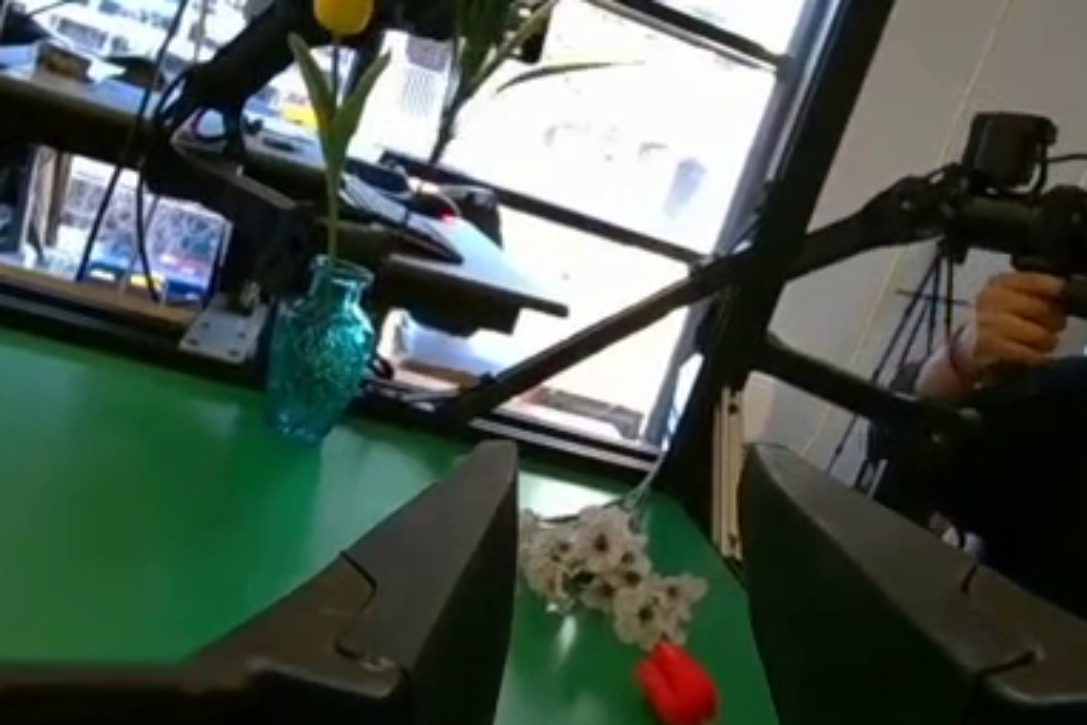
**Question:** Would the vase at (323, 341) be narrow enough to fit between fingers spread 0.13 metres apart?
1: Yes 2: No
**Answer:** 1

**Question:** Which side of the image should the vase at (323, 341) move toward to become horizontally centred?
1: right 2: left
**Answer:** 1

